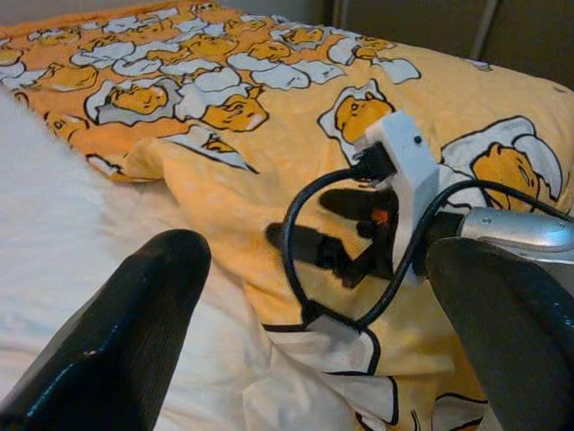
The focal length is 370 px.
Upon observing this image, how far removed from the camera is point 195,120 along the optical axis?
55.7 centimetres

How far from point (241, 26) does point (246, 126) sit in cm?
55.7

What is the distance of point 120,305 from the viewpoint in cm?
6.3

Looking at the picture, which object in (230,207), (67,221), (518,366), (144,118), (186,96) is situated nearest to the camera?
(518,366)

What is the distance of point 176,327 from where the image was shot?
8.2 centimetres

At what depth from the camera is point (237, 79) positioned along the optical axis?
69.5 centimetres

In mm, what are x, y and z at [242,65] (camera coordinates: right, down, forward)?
(-99, -315, 752)

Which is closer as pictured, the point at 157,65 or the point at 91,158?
the point at 91,158

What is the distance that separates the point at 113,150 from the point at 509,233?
47.9cm

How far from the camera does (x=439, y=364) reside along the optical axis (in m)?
0.332

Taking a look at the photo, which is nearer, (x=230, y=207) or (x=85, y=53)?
(x=230, y=207)

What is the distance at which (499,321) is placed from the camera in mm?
71

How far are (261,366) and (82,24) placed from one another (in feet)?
3.464

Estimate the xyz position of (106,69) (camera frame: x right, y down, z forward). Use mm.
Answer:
(-376, -301, 733)

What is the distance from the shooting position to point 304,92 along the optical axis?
650 millimetres

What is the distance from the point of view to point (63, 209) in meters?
0.427

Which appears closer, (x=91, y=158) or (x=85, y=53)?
(x=91, y=158)

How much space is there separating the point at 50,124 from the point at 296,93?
0.400m

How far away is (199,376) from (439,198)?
8.87 inches

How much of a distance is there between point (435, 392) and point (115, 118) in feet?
1.853

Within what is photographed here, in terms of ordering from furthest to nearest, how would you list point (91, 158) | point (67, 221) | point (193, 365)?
point (91, 158), point (67, 221), point (193, 365)

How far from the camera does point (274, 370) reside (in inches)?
11.94

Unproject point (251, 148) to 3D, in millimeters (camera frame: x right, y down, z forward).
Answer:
(-54, -94, 501)
